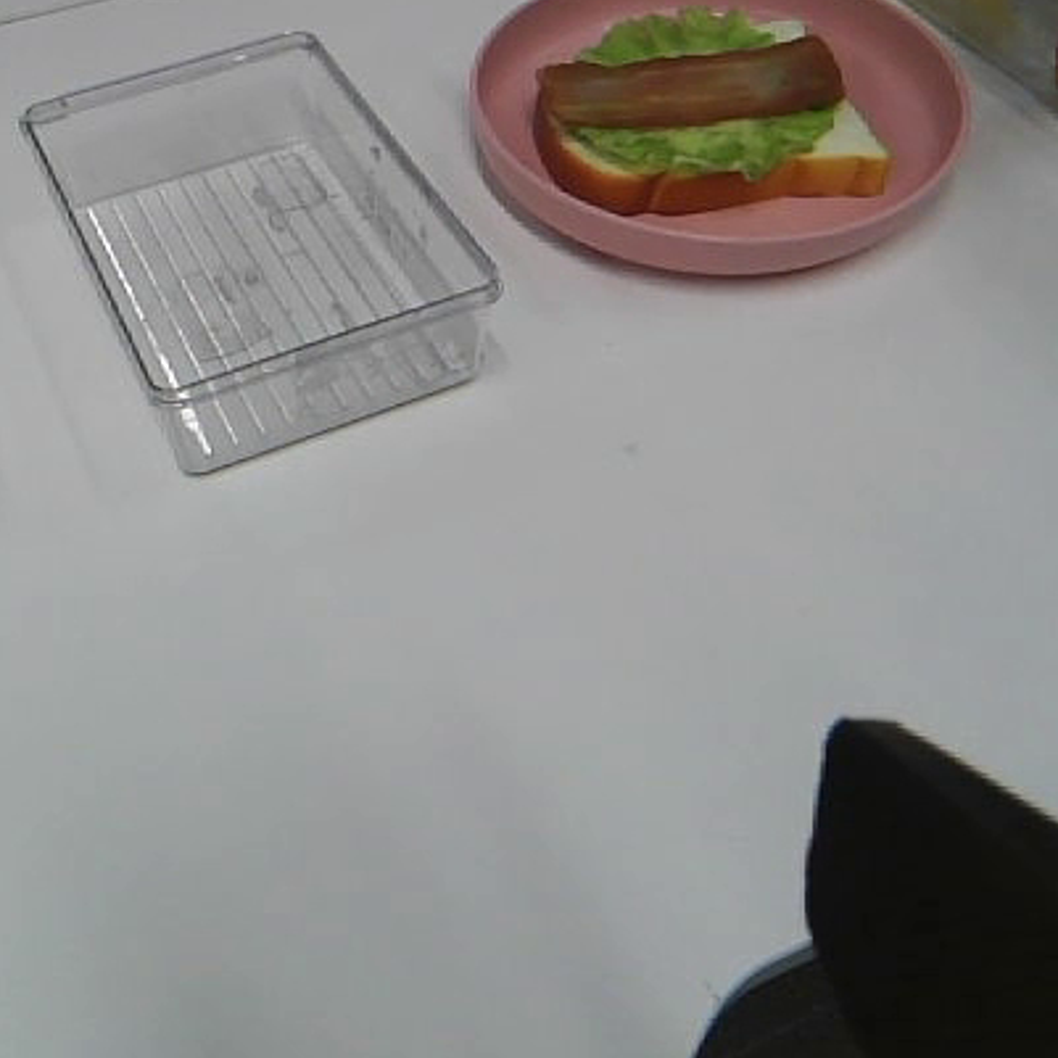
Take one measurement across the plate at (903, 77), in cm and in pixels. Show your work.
True size ≈ 20.4 cm
Edges: (473, 117), (966, 117)
Apparent size = 966 - 473 = 493 px
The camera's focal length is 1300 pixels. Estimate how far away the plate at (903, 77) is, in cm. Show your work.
Depth = focal length * true size / apparent size = 1300 * 20.4 / 493 = 53.8 cm
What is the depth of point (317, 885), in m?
0.371
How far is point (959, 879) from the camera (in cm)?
9.7
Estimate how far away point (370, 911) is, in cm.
36.5
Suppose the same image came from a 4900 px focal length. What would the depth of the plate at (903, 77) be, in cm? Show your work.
Depth = focal length * true size / apparent size = 4900 * 20.4 / 493 = 202.8 cm
